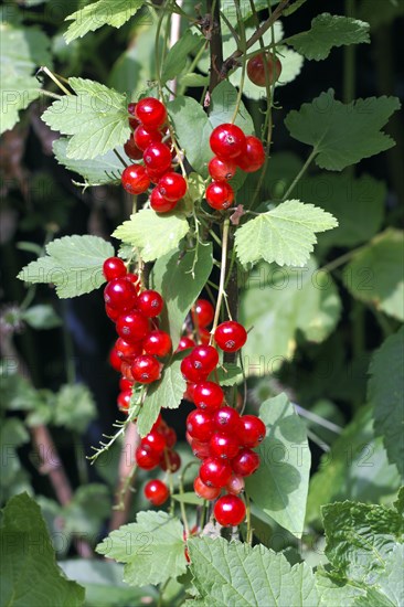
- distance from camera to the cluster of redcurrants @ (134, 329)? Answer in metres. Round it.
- Somewhere near 0.38 m.
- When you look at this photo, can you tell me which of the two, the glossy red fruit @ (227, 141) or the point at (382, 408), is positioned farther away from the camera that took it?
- The point at (382, 408), it's more distant.
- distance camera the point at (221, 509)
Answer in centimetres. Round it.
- 39 cm.
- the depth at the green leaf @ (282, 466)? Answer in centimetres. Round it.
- I'd say 40 cm.
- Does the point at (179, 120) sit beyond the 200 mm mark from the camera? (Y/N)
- Y
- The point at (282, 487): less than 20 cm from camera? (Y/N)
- N
